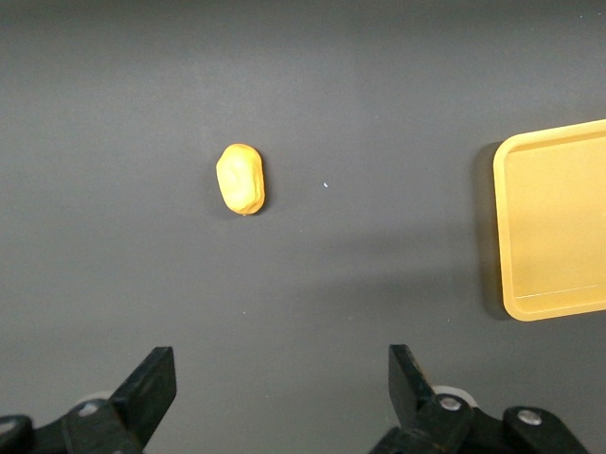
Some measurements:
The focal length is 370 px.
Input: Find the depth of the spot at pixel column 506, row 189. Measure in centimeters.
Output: ~50.8 cm
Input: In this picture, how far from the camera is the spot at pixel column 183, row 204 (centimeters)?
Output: ~52.2 cm
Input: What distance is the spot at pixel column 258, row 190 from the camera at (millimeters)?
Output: ~480 mm
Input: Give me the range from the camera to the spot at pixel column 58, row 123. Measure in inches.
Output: ~19.8 in
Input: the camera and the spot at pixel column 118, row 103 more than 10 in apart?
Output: yes
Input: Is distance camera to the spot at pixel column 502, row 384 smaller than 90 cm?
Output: yes
